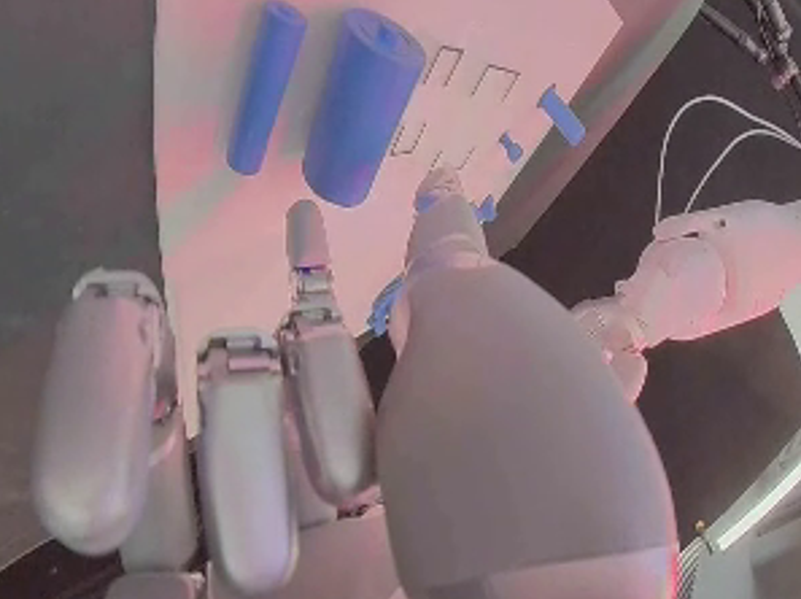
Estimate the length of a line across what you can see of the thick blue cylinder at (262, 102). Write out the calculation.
Physical size ≈ 4.8 cm
Edges: (244, 174), (288, 4)
Size in pixels = √((288 - 244)² + (174 - 4)²) = 176 px
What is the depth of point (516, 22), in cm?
17.8
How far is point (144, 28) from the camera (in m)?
0.077
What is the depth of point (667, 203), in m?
0.616
